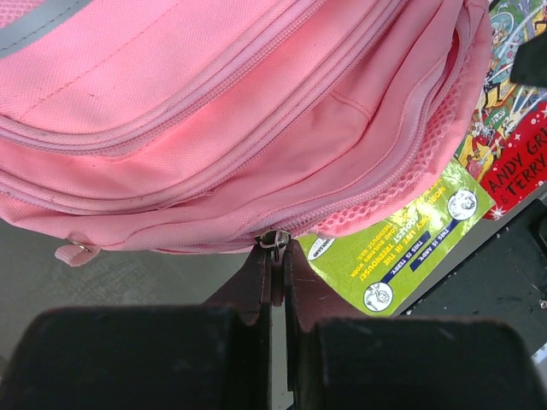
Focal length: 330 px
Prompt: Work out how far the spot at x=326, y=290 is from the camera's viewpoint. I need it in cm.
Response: About 8.8 centimeters.

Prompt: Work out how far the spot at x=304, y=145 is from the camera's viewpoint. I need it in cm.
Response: About 14.9 centimeters.

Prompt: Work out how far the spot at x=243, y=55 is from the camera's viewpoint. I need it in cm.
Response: About 13.8 centimeters.

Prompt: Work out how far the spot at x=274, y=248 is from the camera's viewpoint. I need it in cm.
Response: About 12.6 centimeters.

